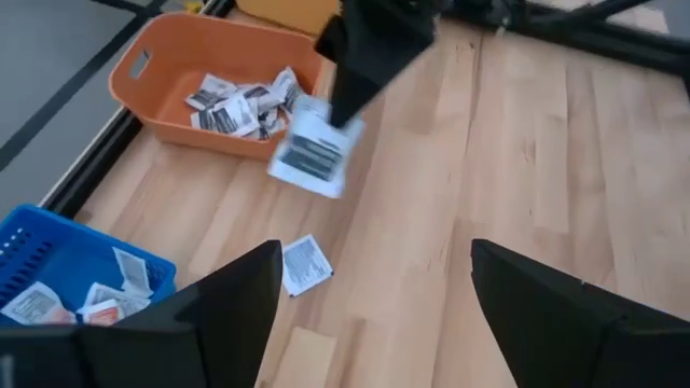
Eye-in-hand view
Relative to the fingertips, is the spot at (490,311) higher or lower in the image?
Lower

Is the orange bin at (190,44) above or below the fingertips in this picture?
Above

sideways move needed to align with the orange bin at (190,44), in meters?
Left by 0.206 metres

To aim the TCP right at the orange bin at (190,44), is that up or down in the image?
Up

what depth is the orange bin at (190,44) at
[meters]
0.427 metres

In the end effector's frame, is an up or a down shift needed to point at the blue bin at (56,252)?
Down

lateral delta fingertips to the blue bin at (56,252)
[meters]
Left by 0.289 metres

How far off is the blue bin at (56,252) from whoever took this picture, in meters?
0.329 metres

